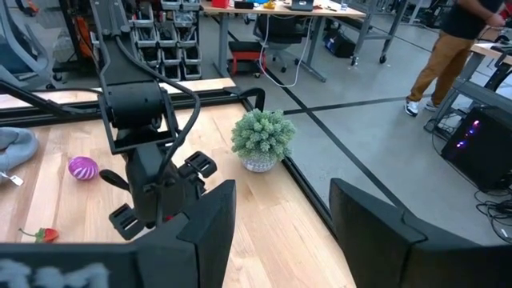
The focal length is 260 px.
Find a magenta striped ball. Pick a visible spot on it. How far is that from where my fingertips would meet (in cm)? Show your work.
Where the fingertips would meet: pixel (282, 190), depth: about 10.9 cm
Magenta striped ball: pixel (82, 166), depth: about 53.3 cm
Forward = object depth - fingertip depth = 53.3 - 10.9 = 42.4 cm
Right of the fingertips: about -37.2 cm
Down from the fingertips: about 2.4 cm
Straight-line distance = sqrt(forward^2 + right^2 + down^2) = sqrt(42.4^2 + (-37.2)^2 + 2.4^2) = 56.5 cm
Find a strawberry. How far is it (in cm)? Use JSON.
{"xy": [46, 234], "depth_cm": 43.7}
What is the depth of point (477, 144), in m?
1.996
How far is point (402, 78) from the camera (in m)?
3.499
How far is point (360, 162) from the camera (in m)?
2.028
